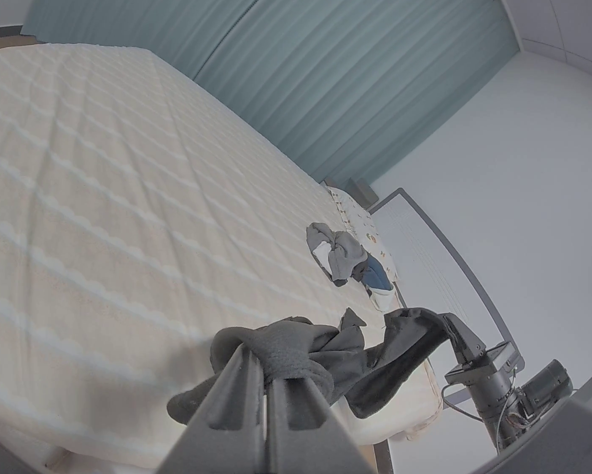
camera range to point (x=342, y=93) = 143.7 centimeters
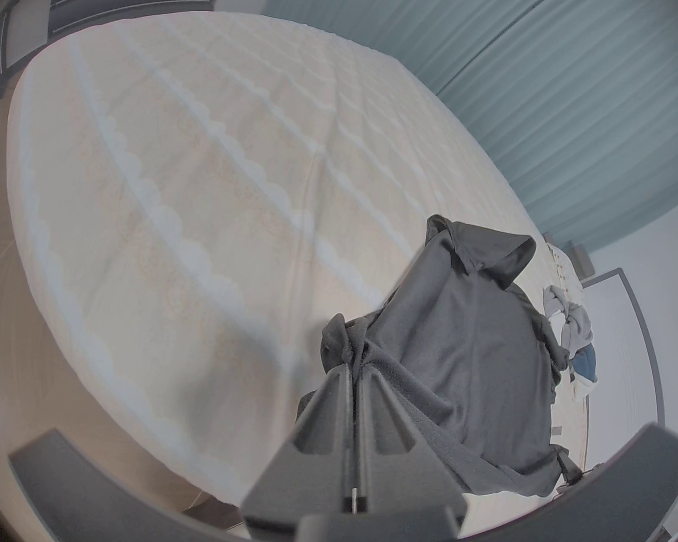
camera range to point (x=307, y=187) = 17.1 centimeters
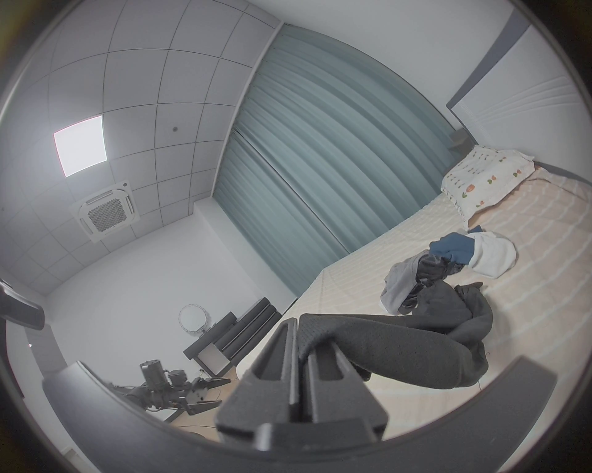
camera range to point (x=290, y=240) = 246.9 centimeters
